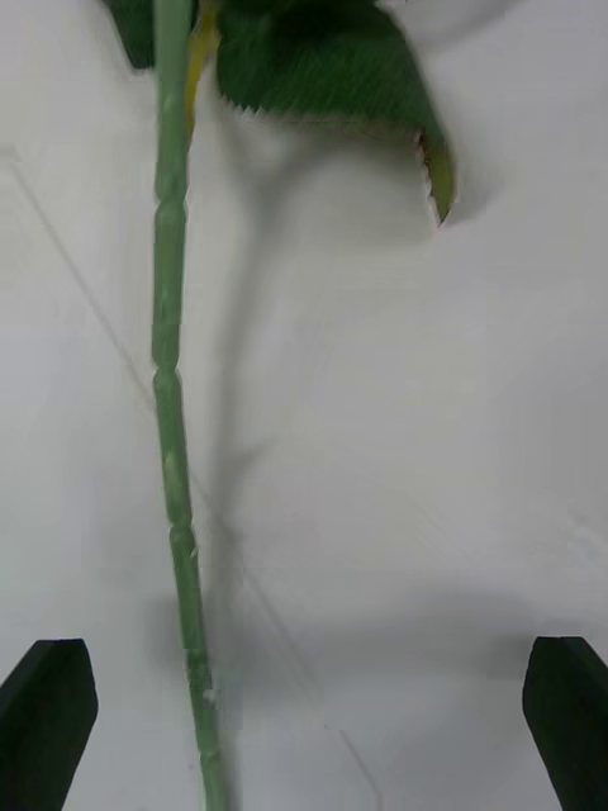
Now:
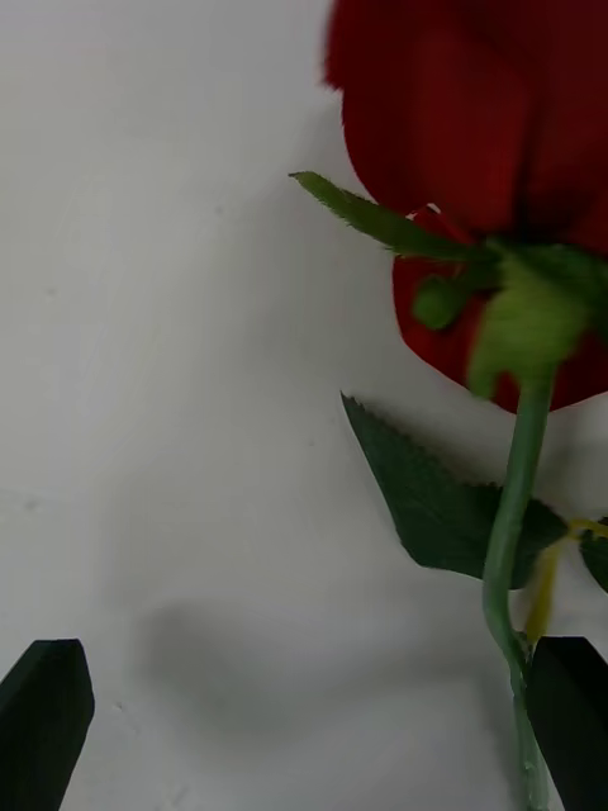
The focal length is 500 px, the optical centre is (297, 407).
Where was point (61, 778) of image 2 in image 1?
on the gripper
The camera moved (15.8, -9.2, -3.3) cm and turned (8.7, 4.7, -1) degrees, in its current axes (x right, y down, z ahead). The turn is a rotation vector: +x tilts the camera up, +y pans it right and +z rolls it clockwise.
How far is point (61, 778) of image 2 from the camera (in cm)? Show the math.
Same point in image 1: it moves with the camera, so can't triangulate
Depth by eye ≈ 8.6 cm
